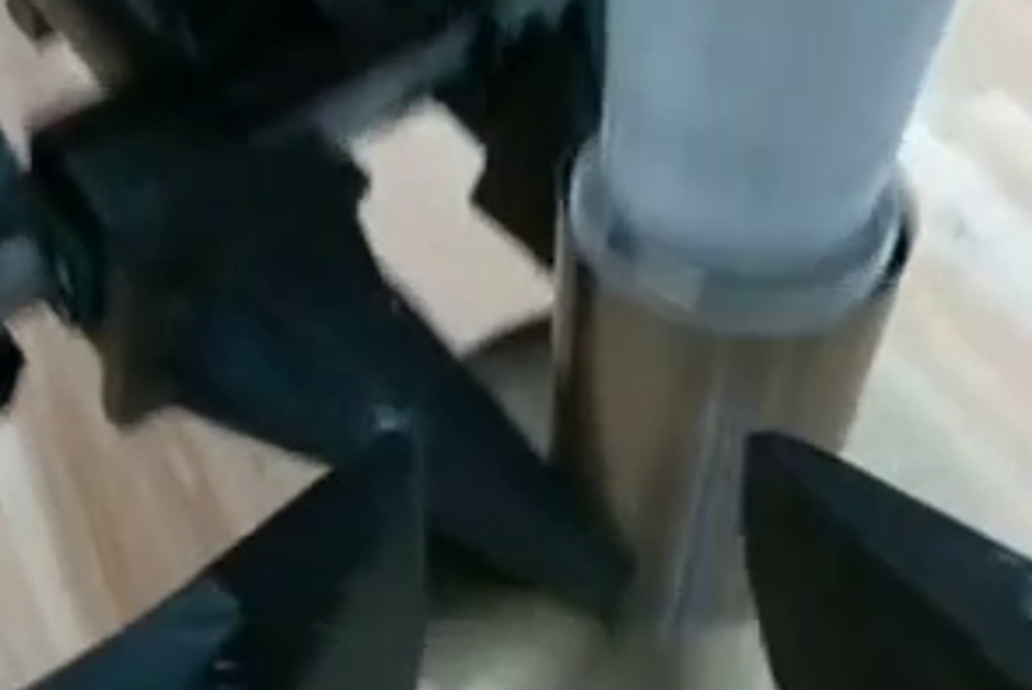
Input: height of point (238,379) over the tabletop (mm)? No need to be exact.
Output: 94 mm
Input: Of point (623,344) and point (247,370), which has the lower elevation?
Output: point (247,370)
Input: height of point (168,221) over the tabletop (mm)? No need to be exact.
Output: 128 mm
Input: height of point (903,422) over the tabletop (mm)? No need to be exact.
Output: 0 mm
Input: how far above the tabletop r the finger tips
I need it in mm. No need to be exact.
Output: 134 mm
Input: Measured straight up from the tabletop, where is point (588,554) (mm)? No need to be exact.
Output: 92 mm
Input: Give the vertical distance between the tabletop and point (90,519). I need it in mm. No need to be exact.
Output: 0 mm
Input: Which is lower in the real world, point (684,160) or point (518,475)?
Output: point (518,475)
